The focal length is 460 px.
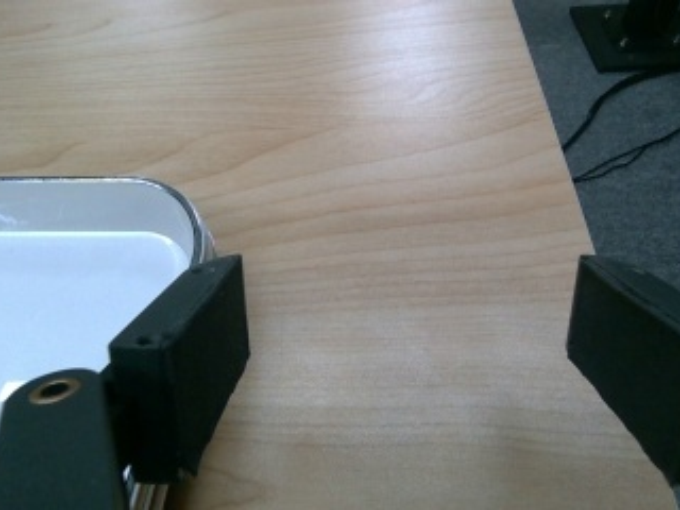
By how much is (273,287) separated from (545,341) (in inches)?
3.39

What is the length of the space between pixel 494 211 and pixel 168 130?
5.49 inches

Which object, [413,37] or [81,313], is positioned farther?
[413,37]

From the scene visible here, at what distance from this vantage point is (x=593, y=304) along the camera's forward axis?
8.1 cm

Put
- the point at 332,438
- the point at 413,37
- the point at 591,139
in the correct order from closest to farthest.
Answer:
1. the point at 332,438
2. the point at 413,37
3. the point at 591,139

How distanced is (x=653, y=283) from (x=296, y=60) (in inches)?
7.49

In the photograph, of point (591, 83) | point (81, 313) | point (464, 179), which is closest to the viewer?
point (81, 313)

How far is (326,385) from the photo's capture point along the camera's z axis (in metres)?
0.13

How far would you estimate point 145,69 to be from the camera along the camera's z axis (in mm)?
230

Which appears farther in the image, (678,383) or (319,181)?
(319,181)

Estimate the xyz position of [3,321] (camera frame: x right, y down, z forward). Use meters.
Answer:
(-0.105, 0.021, 0.150)

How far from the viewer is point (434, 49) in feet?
0.70

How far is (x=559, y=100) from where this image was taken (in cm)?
113.8

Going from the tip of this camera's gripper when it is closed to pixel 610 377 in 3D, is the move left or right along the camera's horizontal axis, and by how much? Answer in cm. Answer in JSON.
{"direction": "right", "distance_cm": 3.1}

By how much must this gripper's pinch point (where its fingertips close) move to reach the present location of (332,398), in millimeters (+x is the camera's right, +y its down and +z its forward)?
(-18, 34, 19)

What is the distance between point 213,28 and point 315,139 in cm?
10.5

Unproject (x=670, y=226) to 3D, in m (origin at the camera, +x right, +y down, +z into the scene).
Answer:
(0.681, -0.059, 0.902)

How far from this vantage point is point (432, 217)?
16.1cm

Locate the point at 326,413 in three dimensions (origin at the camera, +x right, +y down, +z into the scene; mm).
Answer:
(-4, 44, 129)

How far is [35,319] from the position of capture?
0.15 metres

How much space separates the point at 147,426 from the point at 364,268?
96mm

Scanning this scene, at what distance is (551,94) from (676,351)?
4.186 ft

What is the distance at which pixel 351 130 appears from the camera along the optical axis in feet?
0.62

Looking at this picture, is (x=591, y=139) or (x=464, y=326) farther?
(x=591, y=139)

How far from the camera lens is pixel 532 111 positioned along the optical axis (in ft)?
0.60

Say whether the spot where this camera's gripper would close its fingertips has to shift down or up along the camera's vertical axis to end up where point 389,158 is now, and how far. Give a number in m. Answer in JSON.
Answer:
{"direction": "up", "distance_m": 0.044}

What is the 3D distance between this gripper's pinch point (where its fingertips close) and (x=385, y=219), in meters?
0.06
